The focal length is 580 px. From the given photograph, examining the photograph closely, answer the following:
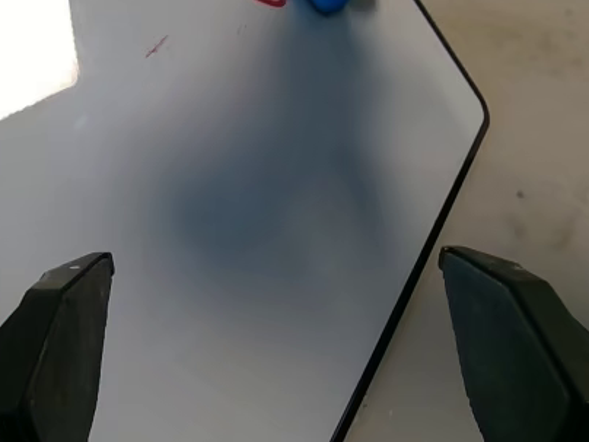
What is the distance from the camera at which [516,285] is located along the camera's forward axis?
3.96 inches

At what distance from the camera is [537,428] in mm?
86

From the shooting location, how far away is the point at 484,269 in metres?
0.109

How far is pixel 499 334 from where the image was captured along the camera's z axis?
0.101 meters

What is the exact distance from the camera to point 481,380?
104 millimetres

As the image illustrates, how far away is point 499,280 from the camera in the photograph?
0.340 ft
